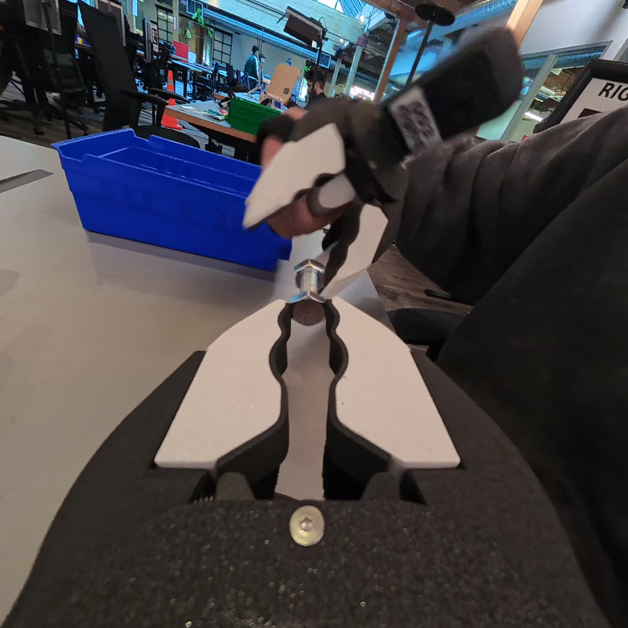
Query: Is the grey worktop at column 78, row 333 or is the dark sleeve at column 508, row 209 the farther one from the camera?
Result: The more distant is the dark sleeve.
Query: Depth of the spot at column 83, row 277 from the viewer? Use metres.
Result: 0.327 m or so.
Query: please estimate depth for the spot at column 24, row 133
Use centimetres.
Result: Depth: 261.8 cm.
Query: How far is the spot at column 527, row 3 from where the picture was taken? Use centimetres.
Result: The depth is 301.9 cm.
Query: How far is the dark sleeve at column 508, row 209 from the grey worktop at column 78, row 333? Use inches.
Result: ~18.6 in
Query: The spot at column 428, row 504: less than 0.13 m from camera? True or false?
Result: True.
